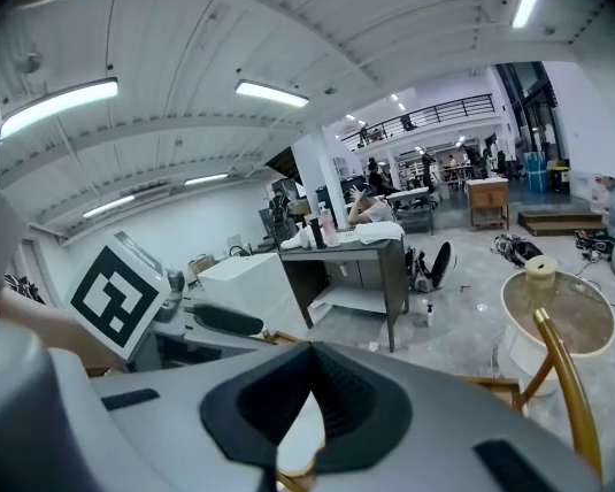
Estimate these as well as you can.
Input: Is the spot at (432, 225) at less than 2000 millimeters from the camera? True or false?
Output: false
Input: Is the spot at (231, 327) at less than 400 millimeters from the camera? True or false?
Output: true
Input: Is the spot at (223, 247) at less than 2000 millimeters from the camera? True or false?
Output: false
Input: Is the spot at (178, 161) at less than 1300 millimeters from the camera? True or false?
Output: false
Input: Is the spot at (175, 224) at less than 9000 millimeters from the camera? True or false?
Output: true
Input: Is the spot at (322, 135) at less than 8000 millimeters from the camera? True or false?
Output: true
